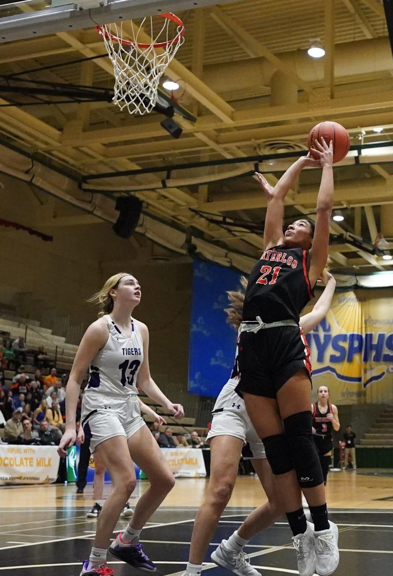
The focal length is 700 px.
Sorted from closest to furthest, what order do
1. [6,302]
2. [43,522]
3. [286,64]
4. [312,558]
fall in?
[312,558]
[43,522]
[286,64]
[6,302]

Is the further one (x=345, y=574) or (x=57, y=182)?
(x=57, y=182)

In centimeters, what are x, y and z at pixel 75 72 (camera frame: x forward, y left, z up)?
(1605, 277, 492)

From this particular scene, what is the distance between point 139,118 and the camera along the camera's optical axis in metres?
17.2

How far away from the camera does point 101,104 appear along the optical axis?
1672 centimetres

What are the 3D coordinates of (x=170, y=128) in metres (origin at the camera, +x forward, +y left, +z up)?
(13.36, 0.49, 3.03)

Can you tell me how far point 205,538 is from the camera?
3.70 metres

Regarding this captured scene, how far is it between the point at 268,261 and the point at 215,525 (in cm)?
147

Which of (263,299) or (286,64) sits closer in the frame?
(263,299)

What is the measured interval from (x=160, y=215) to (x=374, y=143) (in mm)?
9144

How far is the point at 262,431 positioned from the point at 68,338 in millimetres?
22298

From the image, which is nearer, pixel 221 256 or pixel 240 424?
pixel 240 424

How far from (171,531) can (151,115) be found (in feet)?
39.2

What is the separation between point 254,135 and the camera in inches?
617

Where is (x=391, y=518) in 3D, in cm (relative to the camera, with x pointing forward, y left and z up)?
(795, -221, -261)

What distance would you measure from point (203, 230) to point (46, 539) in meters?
18.4

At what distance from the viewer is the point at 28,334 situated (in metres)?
23.1

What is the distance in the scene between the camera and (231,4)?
12.9 m

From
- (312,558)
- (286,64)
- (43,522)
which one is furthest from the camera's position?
(286,64)

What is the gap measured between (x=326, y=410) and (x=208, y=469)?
34.5 ft

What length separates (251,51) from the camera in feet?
48.2

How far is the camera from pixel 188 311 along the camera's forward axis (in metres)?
29.4

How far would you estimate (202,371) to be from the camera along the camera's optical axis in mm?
22957
